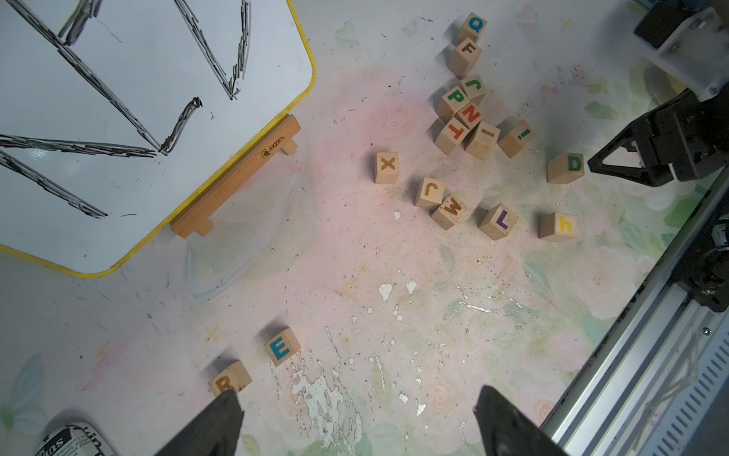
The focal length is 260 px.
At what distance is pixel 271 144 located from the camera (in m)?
0.316

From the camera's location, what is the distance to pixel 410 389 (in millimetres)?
318

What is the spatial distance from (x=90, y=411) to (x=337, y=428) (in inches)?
11.87

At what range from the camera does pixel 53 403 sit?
293mm

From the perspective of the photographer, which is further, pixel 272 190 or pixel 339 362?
pixel 272 190

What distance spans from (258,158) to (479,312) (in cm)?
33.5

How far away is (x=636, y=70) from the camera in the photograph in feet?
1.436

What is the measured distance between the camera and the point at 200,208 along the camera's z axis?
29.7cm

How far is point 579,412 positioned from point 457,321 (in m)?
0.184

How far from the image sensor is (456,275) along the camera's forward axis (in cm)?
35.1

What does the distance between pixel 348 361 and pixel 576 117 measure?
47.2 cm

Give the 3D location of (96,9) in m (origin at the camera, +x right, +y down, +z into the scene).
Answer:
(-0.199, -0.151, 0.197)

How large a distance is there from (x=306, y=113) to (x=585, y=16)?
478 mm

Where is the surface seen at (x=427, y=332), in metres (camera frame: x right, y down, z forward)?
(0.081, 0.128, 0.334)

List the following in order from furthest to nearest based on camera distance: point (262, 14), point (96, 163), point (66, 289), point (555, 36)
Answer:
point (555, 36)
point (66, 289)
point (262, 14)
point (96, 163)

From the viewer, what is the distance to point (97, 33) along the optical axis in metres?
0.202

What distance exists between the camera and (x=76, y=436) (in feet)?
0.872

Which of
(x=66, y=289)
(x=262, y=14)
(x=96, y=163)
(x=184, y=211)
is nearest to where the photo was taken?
(x=96, y=163)

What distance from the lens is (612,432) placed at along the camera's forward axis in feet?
1.057

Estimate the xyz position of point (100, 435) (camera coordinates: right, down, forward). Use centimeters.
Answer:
(-31.2, 22.7, 28.2)

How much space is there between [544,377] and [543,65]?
430 millimetres

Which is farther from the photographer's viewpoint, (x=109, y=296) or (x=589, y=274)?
(x=589, y=274)

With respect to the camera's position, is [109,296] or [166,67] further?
[109,296]
